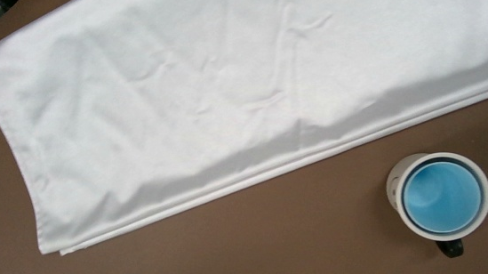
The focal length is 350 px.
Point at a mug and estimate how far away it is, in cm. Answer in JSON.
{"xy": [438, 191], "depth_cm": 42.9}
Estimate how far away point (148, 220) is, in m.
0.507
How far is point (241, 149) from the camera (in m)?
0.477
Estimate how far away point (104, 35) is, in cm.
50.3
